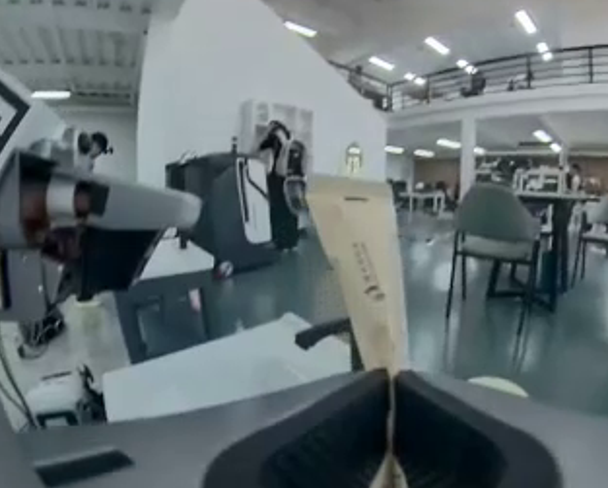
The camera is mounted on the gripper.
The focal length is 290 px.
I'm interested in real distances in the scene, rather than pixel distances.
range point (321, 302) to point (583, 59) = 636cm
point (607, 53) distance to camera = 273cm
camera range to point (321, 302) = 213cm
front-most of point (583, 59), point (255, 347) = Point (255, 347)
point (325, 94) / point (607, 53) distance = 528cm
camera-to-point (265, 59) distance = 374cm
